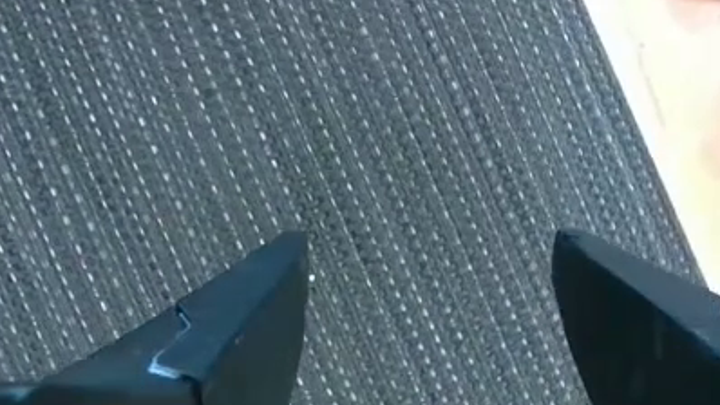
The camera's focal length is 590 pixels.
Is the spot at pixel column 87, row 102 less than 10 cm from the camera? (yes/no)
no
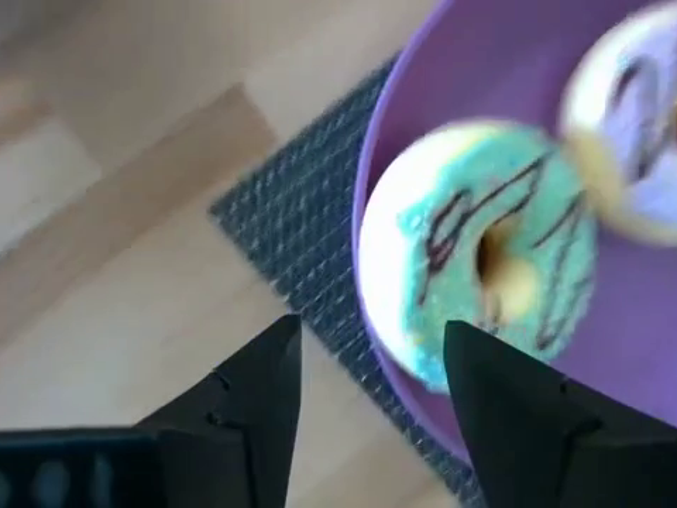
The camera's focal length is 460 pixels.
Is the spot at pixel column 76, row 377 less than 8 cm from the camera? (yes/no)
no
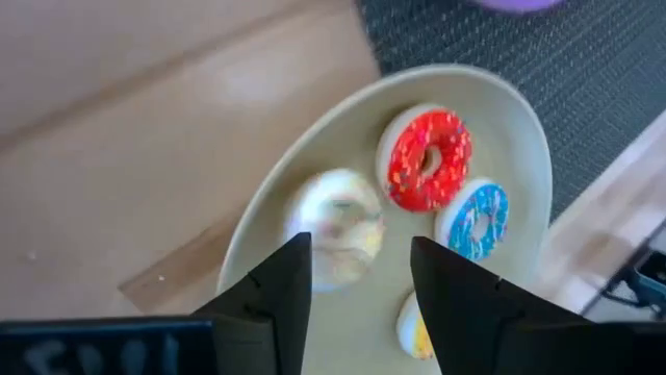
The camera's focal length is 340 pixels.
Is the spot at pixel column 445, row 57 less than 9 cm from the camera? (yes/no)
no
